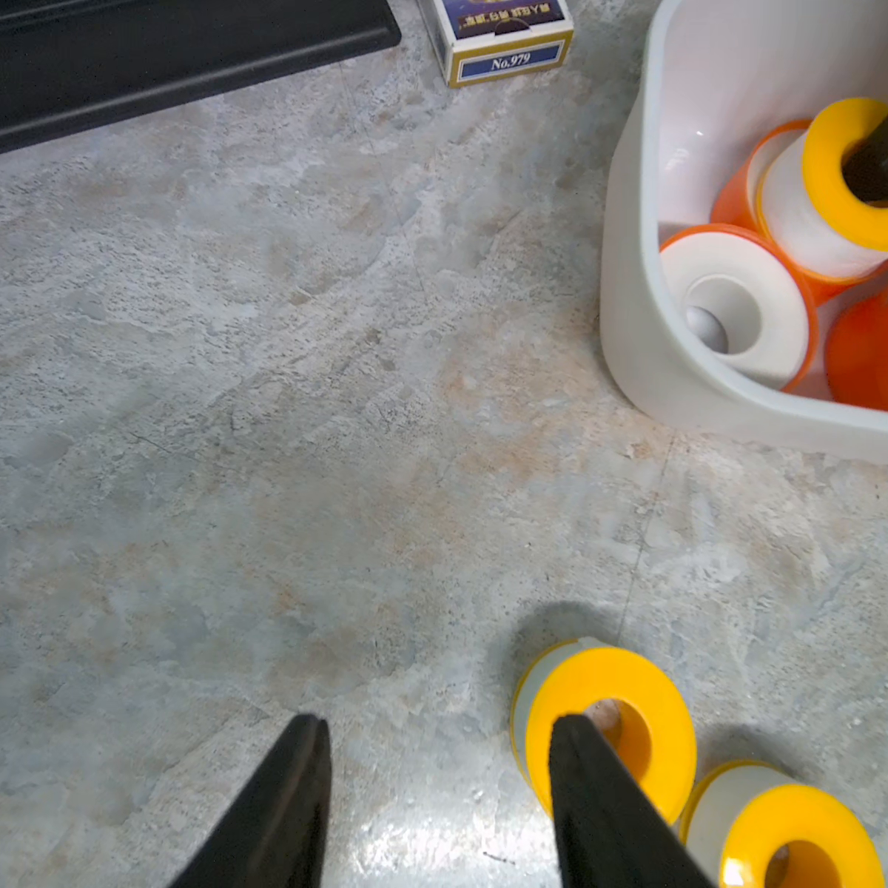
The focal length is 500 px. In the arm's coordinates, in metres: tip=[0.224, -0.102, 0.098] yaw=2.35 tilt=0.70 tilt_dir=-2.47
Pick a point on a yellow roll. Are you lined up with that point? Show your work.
Yellow roll: pixel (584, 670)
Spot straight below the gripper: (417, 654)
Gap right in the picture ≈ 0.058 m
Gap up in the picture ≈ -0.004 m
Picture right, in the arm's axes = (cos(yaw), sin(yaw)) = (cos(2.35), sin(2.35)) = (-0.703, 0.711)
Picture up, in the arm's axes = (-sin(yaw), cos(yaw)) = (-0.711, -0.703)
Move = gap right × picture right + gap up × picture up = 0.058 × (-0.703, 0.711) + (-0.004) × (-0.711, -0.703) = (-0.038, 0.044) m
Goal = tip + move = (0.224, -0.102) + (-0.038, 0.044) = (0.186, -0.058) m
Distance to move = √((-0.038)² + 0.044²) = 0.058 m
Lined up (within 0.02 m)? 0.058 ≥ 0.02, so no
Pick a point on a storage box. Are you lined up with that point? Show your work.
Storage box: pixel (496, 38)
Spot straight below the gripper: (417, 654)
Gap right in the picture ≈ 0.032 m
Gap up in the picture ≈ 0.245 m
Picture right, in the arm's axes = (cos(yaw), sin(yaw)) = (cos(2.35), sin(2.35)) = (-0.703, 0.711)
Picture up, in the arm's axes = (-sin(yaw), cos(yaw)) = (-0.711, -0.703)
Move = gap right × picture right + gap up × picture up = 0.032 × (-0.703, 0.711) + 0.245 × (-0.711, -0.703) = (-0.197, -0.149) m
Goal = tip + move = (0.224, -0.102) + (-0.197, -0.149) = (0.027, -0.251) m
Distance to move = √((-0.197)² + (-0.149)²) = 0.247 m
Lined up (within 0.02 m)? 0.247 ≥ 0.02, so no
